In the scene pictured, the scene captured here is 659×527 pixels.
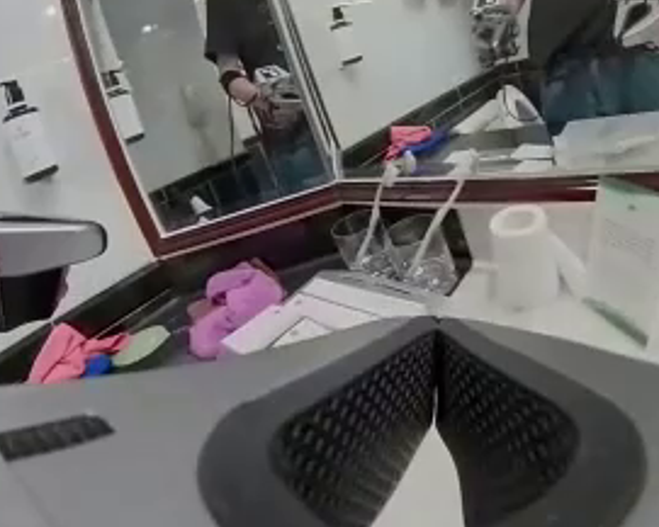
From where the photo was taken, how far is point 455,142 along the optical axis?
3.507 feet

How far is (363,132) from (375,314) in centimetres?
75.0

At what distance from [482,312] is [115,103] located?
31.21 inches

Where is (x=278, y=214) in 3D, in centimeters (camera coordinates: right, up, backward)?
(-9.1, 8.2, -66.6)

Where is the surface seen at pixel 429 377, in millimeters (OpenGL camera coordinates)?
(29, -36, -114)

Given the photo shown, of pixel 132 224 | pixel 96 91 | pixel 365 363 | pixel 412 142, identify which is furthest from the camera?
pixel 412 142

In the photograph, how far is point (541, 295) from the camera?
372 mm

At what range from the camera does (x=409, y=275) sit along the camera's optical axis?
492mm

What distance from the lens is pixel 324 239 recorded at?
2.234ft

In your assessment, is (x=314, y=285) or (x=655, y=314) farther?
(x=314, y=285)

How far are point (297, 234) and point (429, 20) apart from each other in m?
1.052

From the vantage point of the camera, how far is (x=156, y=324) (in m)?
0.733

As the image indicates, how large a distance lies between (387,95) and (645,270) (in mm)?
989

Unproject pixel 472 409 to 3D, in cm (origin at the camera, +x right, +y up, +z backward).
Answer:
(3.7, -4.3, -10.1)

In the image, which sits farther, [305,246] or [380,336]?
[305,246]

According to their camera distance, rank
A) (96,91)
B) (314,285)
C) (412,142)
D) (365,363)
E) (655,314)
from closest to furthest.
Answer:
(365,363) < (655,314) < (314,285) < (96,91) < (412,142)

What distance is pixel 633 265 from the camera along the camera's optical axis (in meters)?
0.263

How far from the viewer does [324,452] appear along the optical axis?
0.089 metres

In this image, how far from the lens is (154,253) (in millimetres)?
747

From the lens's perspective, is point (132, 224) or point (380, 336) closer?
point (380, 336)

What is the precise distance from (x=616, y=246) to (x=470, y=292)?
7.94 inches

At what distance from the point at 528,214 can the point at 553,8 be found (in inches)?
27.50

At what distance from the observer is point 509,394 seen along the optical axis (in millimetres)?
84
